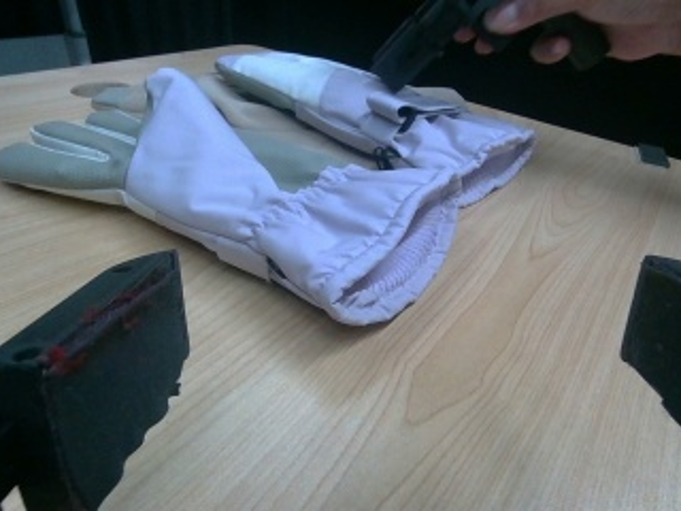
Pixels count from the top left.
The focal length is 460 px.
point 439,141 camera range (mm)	281
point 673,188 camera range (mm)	325
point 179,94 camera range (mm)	244
